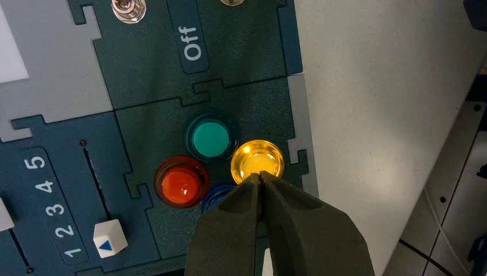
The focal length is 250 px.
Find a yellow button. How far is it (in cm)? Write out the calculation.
Pixel: (258, 156)
Edges: (231, 164), (282, 156)
Span in pixels = √((282 − 231)² + (164 − 156)²) = 52 px
Physical span ≈ 3.1 cm
Distance = focal length × physical span ÷ span in pixels = 250 × 3.1 ÷ 52 = 14.9 cm
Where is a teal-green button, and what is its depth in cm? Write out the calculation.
Pixel: (210, 135)
Edges: (192, 139), (229, 139)
Span in pixels = 229 − 192 = 37 px
Physical span ≈ 2.0 cm
Distance = focal length × physical span ÷ span in pixels = 250 × 2.0 ÷ 37 = 13.5 cm
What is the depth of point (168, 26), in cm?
13.1
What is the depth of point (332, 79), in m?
0.234
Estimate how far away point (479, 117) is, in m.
0.349
